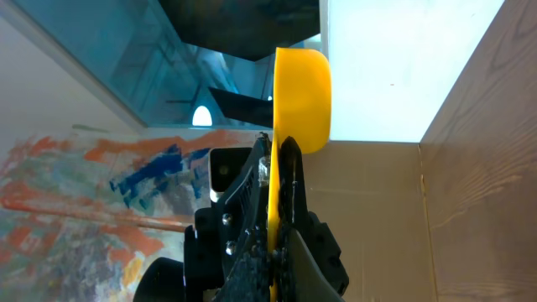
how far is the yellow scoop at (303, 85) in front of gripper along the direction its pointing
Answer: around 5.3 cm
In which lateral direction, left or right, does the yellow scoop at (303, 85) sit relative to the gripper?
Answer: right
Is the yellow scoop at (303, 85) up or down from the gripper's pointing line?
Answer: up
